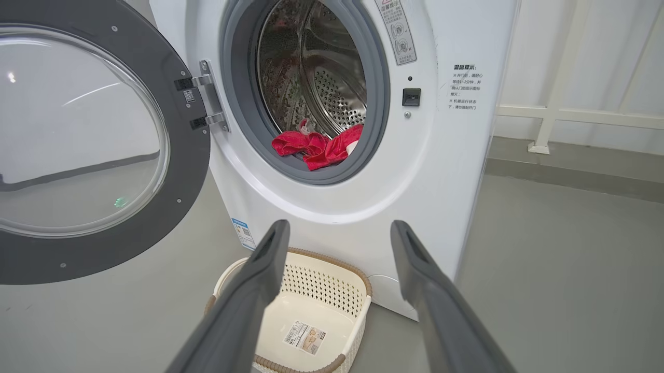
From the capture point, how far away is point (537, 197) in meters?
0.894

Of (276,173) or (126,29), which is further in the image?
(276,173)

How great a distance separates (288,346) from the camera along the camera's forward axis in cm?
55.2

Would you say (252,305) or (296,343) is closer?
(252,305)

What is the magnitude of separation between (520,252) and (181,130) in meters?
0.883

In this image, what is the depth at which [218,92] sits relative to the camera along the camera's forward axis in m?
0.513

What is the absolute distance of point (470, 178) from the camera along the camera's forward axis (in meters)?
0.323

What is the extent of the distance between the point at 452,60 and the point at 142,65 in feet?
1.533

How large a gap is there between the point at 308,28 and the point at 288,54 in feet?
0.288

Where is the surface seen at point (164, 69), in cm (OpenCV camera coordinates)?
(-28.9, -24.4, 43.7)

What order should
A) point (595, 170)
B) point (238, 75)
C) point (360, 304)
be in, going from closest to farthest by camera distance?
point (238, 75), point (360, 304), point (595, 170)

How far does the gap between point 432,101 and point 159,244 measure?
0.976 meters

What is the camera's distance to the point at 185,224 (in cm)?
99.5

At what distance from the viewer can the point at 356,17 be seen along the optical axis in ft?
1.014

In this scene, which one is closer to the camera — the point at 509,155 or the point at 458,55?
the point at 458,55

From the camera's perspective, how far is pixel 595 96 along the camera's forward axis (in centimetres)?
89.0

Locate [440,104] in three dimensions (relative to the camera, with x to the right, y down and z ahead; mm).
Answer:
(128, -122, 297)

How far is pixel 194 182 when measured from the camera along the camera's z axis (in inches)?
20.82

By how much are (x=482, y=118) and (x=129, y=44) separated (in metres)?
0.523

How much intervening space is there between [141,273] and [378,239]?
2.514ft

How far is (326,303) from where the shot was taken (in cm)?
61.9

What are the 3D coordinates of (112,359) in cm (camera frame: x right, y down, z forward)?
(-49.5, 34.4, 56.0)

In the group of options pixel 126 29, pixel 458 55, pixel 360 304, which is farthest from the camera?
pixel 360 304
